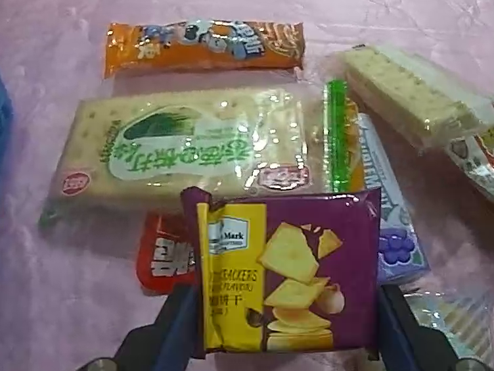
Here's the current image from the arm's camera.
If the image is rotated 180 degrees, which side of the purple cracker packet located at (x=286, y=271) does the red packet located at (x=165, y=250) end up on: right or left?
Answer: right
If the image were spun half a turn in its own plane, would the purple cracker packet located at (x=286, y=271) lie to the left or right of the red packet located at (x=165, y=250)?
Answer: left
